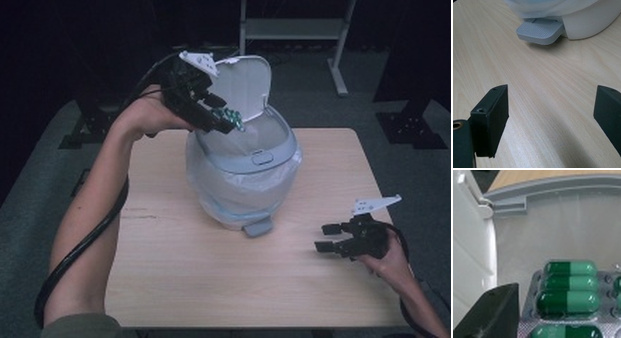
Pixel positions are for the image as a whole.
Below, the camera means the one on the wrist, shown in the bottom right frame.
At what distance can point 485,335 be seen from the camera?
0.071m

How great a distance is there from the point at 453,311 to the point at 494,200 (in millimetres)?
92

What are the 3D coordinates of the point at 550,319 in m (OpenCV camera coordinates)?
(0.004, 0.020, 0.095)

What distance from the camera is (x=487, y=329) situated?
73 mm

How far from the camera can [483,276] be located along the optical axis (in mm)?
215

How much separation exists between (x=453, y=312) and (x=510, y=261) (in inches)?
3.43

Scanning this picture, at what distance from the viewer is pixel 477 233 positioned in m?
0.222

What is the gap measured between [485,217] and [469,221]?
20mm

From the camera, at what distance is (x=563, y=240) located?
24.9 cm

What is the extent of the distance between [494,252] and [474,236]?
22 mm

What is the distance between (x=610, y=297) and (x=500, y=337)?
39 millimetres

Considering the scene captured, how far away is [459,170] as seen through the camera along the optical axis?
214mm

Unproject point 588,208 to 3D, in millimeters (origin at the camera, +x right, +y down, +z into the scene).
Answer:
(38, -33, 235)

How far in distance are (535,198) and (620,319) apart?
0.157 meters

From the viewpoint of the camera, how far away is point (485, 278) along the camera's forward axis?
0.716 feet

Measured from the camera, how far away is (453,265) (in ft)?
0.606

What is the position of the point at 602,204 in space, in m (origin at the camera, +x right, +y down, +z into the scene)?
(0.048, -0.036, 0.231)

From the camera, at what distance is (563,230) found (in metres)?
0.245
